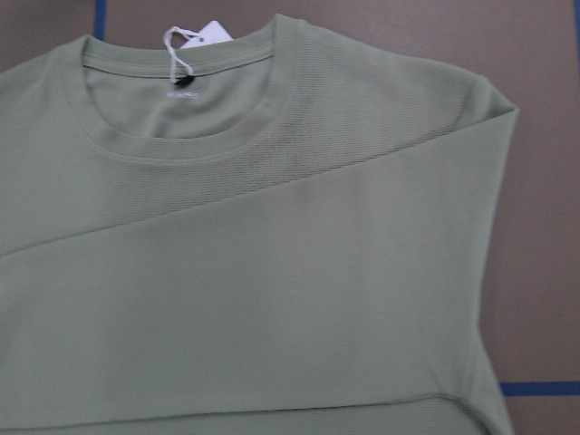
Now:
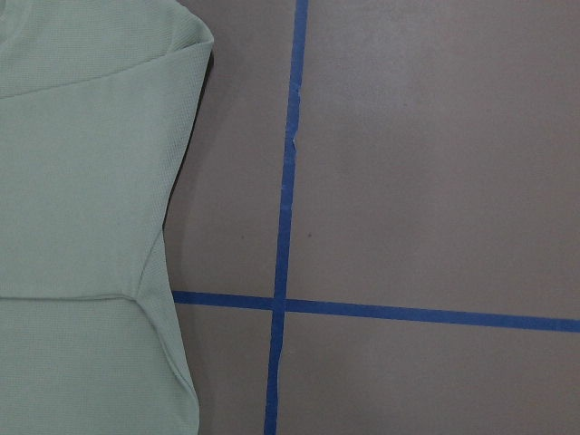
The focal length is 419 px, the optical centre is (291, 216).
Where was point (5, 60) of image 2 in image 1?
[273, 143]
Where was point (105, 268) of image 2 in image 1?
[417, 364]
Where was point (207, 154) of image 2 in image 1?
[511, 230]
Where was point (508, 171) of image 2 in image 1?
out of view
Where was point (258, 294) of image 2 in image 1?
out of view
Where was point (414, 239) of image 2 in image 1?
out of view
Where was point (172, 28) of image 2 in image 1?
[459, 100]
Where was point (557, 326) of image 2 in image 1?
out of view
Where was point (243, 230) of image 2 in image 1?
[562, 310]
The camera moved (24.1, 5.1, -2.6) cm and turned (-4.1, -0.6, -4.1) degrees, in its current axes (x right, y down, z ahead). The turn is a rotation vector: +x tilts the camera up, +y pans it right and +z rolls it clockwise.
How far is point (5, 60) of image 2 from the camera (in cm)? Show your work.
Same point in image 1: (273, 143)
Lens distortion: small
Without the rotation = (273, 143) rotated by (4.1, 0.6, 4.1) degrees = (284, 111)
Disparity in x = 284 − 5 = 279 px
Pixels from centre = 284 − 291 = -7 px
Depth = (focal length × move right − pixels from centre × move ahead) / disparity = (419 × 24.1 − (-7) × (-2.6)) / 279 = (10097.9 − 18.2) / 279 = 10079.7 / 279 = 36.1 cm
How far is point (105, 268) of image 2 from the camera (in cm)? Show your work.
Same point in image 1: (417, 364)
Lens distortion: small
Without the rotation = (417, 364) rotated by (4.1, 0.6, 4.1) degrees = (409, 340)
Disparity in x = 409 − 105 = 304 px
Pixels from centre = 409 − 291 = 118 px
Depth = (focal length × move right − pixels from centre × move ahead) / disparity = (419 × 24.1 − 118 × (-2.6)) / 304 = (10097.9 − (-306.8)) / 304 = 10404.7 / 304 = 34.2 cm
